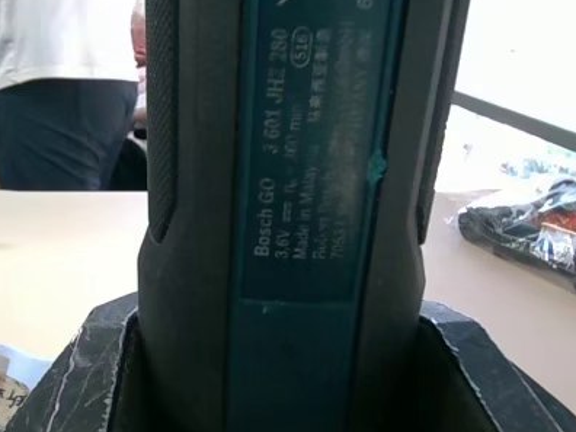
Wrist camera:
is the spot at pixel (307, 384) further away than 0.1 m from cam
no
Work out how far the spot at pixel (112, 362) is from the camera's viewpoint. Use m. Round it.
0.06 m
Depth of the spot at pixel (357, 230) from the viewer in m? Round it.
0.06 m
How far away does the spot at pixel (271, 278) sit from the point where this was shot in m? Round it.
0.06 m
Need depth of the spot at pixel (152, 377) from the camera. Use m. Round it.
0.07 m
